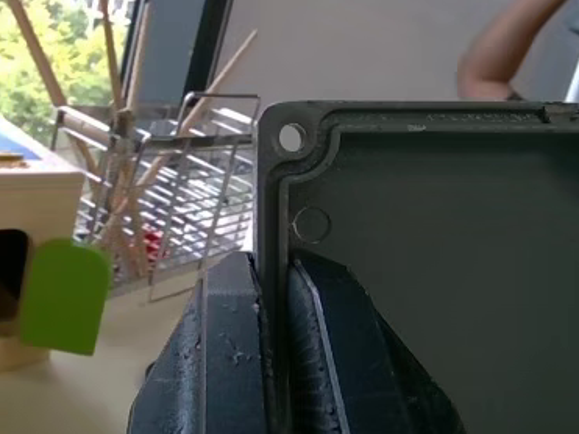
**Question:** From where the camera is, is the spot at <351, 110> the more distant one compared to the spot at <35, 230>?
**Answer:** No.

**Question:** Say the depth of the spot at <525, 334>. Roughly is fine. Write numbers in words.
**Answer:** Twelve centimetres.

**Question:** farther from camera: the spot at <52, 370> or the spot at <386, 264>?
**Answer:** The spot at <52, 370>.

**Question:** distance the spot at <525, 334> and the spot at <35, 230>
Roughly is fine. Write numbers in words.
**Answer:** Twenty-eight centimetres.

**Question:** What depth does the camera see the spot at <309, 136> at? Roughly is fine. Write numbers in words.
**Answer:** Nine centimetres.

